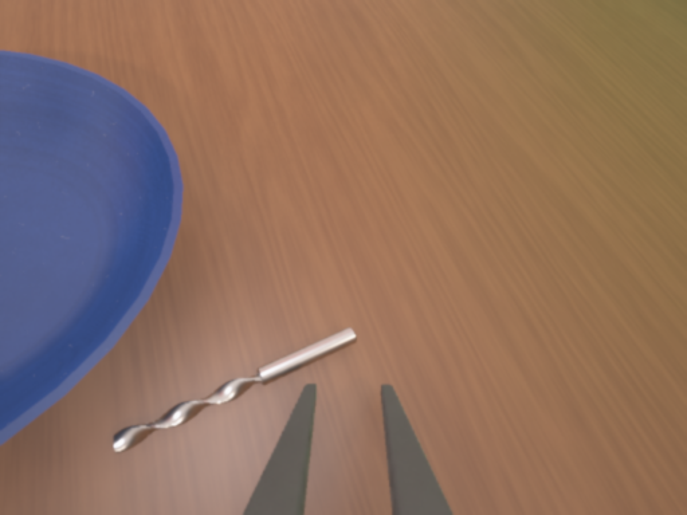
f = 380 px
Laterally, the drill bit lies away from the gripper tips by 1.5 inches to the left.
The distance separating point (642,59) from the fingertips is 14.1 inches.
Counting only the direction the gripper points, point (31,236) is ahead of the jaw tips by 1.3 inches.
